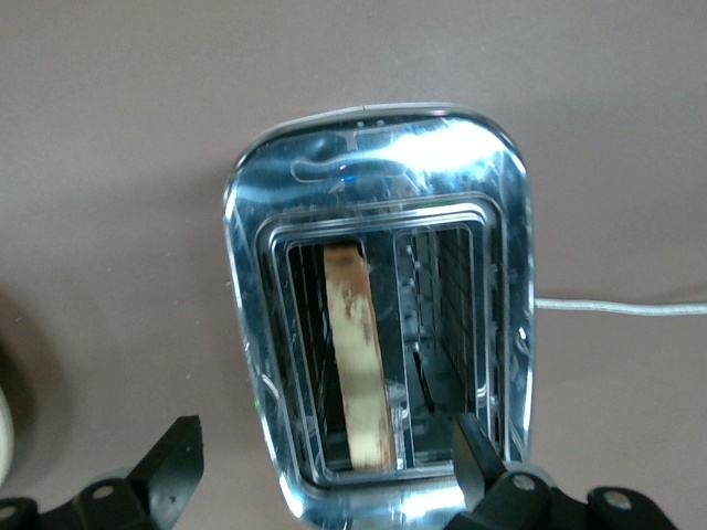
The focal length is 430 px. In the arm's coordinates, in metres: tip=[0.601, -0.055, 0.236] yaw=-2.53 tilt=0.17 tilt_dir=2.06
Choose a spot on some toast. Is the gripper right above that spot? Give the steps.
Toast: at (359, 352)
Where the gripper would land: (335, 354)
Gap right in the image ≈ 0.012 m
Gap up in the image ≈ 0.000 m
Image right, in the arm's axes = (cos(yaw), sin(yaw)) = (cos(-2.53), sin(-2.53)) = (-0.819, -0.574)
Image up, in the arm's axes = (-sin(yaw), cos(yaw)) = (0.574, -0.819)
Move = gap right · image right + gap up · image up = 0.012 · (-0.819, -0.574) + 0.000 · (0.574, -0.819) = (-0.010, -0.007) m
New position = tip + move = (0.601, -0.055) + (-0.010, -0.007) = (0.591, -0.062) m
Distance to move = √((-0.010)² + (-0.007)²) = 0.012 m
Lined up (within 0.02 m)? 0.012 < 0.02, so yes
